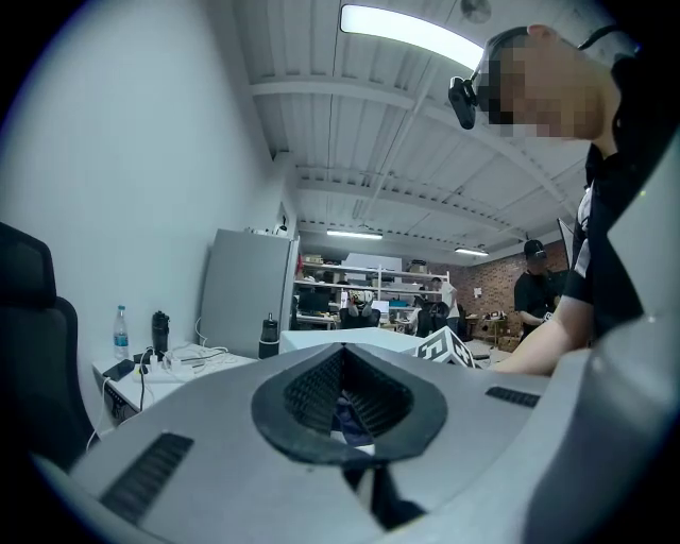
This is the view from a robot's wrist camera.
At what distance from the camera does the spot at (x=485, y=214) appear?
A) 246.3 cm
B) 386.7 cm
A) 246.3 cm

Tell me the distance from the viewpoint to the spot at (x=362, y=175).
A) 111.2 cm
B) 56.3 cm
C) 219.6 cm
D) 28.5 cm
C) 219.6 cm

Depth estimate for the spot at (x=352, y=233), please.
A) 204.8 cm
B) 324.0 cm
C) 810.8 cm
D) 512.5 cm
B) 324.0 cm

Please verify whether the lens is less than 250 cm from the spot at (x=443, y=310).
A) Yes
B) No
A) Yes

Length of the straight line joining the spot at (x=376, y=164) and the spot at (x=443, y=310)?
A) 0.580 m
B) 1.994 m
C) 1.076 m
B) 1.994 m

